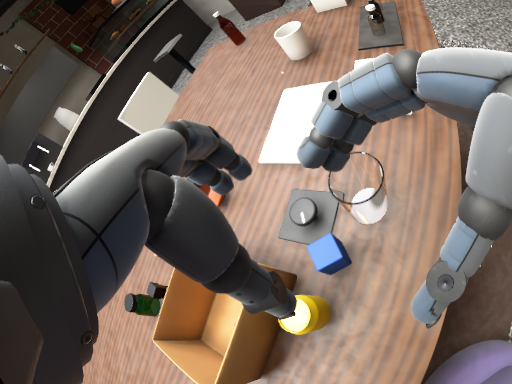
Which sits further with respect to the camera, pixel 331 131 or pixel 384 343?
pixel 384 343

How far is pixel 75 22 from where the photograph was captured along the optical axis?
10.825 feet

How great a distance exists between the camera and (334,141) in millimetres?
137

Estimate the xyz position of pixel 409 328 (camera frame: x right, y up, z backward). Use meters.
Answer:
(0.206, -0.183, -0.237)

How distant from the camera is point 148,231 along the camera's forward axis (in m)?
0.07

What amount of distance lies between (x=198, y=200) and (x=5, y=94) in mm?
5886

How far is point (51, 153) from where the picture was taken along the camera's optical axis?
245.1cm

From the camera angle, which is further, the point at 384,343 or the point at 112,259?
the point at 384,343

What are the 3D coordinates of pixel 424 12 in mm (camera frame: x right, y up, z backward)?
(467, 497, -408)

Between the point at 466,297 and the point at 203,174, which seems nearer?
the point at 203,174

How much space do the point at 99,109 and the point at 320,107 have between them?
3.65 m

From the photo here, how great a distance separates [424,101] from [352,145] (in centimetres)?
5.3

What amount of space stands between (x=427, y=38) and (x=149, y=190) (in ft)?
2.15

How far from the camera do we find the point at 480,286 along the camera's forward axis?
24.05 inches

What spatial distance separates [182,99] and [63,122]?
3.08m

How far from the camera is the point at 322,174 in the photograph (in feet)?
1.38

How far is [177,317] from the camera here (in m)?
0.37

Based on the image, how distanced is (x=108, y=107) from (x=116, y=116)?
18.9 cm

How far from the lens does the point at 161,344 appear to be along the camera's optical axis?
328 millimetres

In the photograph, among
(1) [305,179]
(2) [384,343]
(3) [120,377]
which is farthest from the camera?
(3) [120,377]

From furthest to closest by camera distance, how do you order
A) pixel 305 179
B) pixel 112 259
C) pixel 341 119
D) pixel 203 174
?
1. pixel 305 179
2. pixel 203 174
3. pixel 341 119
4. pixel 112 259

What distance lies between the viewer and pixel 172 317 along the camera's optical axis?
0.36 meters

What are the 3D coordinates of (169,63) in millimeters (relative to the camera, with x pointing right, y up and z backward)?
(-1489, 2212, -3514)
